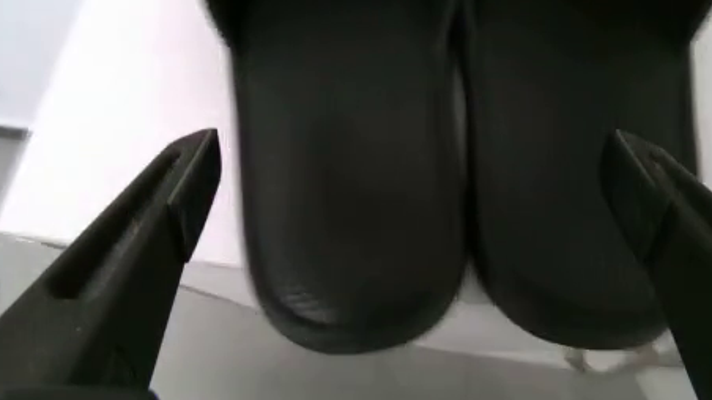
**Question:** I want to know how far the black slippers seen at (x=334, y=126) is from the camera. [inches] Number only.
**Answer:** 8.5

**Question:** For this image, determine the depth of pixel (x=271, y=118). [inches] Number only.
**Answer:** 8.6

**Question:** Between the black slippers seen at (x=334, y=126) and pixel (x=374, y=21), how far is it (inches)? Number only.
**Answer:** 2.0

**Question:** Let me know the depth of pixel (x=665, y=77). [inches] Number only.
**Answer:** 8.2

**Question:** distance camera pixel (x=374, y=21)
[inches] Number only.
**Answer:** 8.7

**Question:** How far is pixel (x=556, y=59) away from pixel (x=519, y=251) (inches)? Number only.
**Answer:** 3.3

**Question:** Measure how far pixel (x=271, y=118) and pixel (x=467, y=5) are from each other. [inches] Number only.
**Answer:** 3.8

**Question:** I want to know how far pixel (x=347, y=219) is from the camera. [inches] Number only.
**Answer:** 8.1

